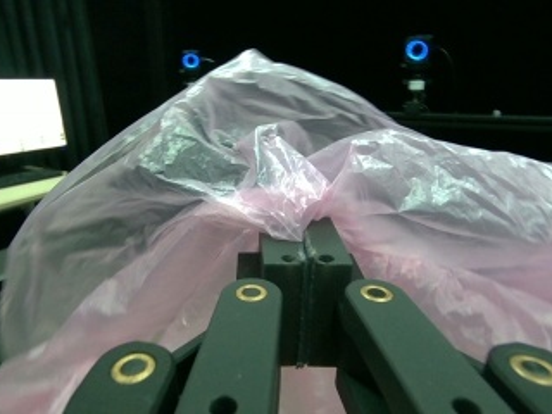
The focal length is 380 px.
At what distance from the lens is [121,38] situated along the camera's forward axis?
158.6 cm

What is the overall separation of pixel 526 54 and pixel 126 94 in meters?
1.481

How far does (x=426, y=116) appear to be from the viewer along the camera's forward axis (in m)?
1.189

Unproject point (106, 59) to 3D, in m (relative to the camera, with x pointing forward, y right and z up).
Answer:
(1.555, -0.726, 0.629)

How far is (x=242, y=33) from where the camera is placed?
60.21 inches

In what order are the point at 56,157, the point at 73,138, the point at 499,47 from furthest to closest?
1. the point at 73,138
2. the point at 56,157
3. the point at 499,47

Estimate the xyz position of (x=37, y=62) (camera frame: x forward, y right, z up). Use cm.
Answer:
(206.3, -137.0, 82.6)

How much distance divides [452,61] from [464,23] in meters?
0.110

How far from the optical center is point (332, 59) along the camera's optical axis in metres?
1.384

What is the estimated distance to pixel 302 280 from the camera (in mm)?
86

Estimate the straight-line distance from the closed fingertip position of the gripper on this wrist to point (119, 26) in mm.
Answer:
1796

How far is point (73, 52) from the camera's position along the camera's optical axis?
7.226ft

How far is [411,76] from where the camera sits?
1.243m

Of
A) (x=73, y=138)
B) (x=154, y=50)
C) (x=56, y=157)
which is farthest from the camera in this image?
(x=73, y=138)

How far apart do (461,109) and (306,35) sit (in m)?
0.614

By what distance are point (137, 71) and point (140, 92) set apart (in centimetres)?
9.0

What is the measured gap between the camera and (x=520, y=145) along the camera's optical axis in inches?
44.57

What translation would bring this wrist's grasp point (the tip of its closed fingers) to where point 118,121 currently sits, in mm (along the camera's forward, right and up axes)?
(1498, -700, 384)

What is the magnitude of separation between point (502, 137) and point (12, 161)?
2024mm

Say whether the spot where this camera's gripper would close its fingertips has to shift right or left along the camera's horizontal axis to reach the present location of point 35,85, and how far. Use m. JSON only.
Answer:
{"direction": "left", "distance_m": 1.183}

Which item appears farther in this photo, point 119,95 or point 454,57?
point 119,95

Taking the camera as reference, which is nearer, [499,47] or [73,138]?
[499,47]

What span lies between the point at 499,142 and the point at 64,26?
2347 mm

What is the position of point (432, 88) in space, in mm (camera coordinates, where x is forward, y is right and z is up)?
(1241, 506, 385)

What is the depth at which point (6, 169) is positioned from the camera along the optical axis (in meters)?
1.710

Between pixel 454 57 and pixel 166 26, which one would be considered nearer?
pixel 454 57
